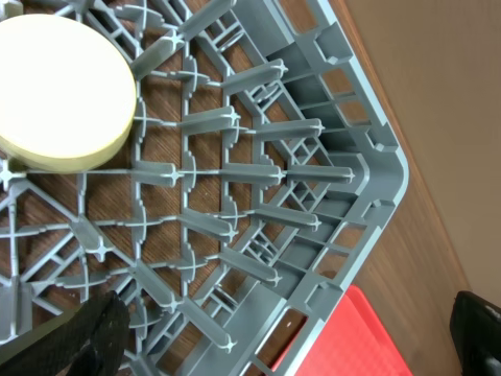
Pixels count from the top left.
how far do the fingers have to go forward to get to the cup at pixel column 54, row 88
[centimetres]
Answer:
7.0 cm
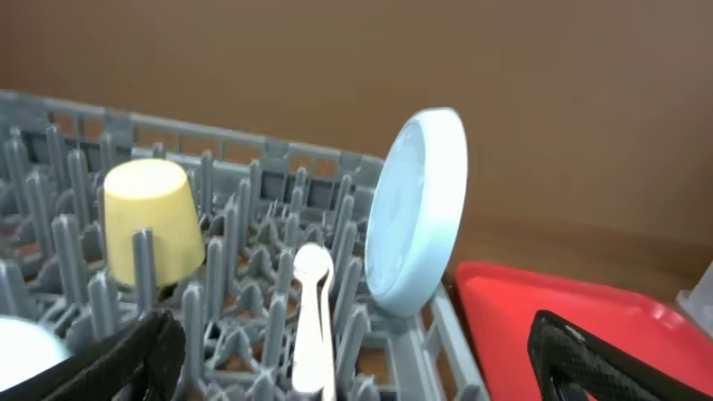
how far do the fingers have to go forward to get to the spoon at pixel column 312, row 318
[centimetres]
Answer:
15.1 cm
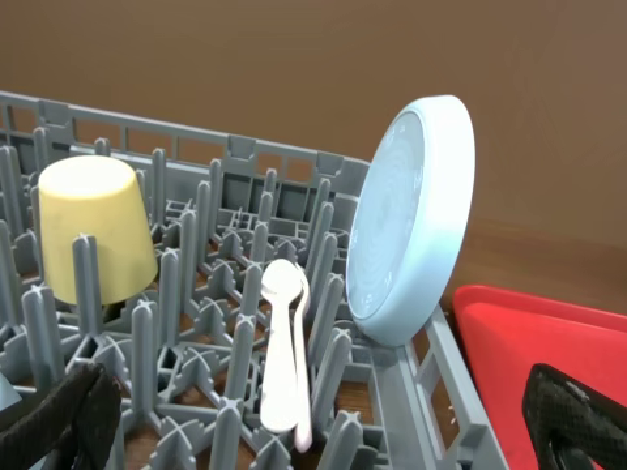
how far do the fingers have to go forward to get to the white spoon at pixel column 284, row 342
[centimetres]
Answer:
15.9 cm
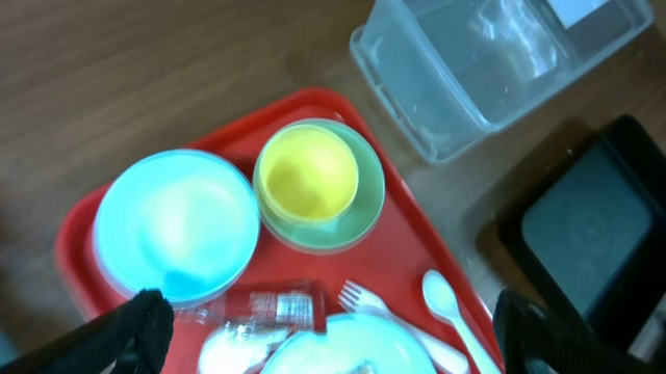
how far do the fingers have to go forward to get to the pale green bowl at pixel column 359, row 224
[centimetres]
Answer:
18.7 cm
